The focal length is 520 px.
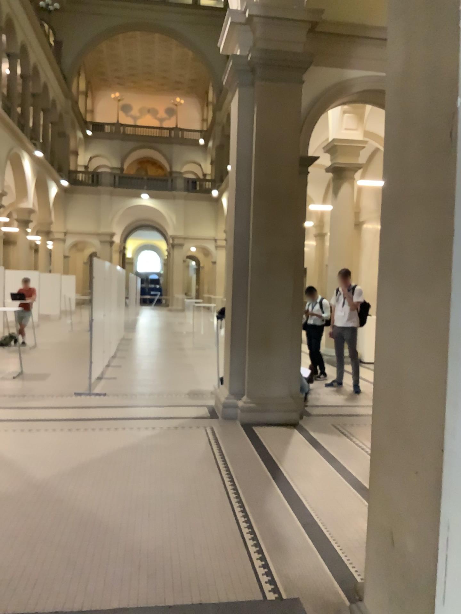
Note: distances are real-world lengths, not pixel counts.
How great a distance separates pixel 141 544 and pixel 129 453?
1.69 meters

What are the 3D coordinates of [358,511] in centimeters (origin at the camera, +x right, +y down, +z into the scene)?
(90, 148, 362)

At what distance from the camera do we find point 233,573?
109 inches

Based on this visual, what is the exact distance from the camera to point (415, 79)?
1.79 m

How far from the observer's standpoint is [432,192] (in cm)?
167

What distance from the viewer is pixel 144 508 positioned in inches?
140

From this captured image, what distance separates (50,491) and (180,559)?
4.42 ft

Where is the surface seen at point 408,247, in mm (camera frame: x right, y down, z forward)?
(627, -187, 1814)

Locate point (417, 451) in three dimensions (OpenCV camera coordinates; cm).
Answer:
(62, 49, 170)

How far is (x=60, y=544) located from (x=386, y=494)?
205 centimetres

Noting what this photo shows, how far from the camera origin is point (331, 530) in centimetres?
331

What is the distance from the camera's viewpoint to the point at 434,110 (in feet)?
5.40

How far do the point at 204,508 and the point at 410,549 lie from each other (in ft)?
6.87

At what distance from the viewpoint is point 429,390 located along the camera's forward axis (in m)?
1.65

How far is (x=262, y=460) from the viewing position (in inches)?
182

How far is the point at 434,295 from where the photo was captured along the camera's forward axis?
167 cm
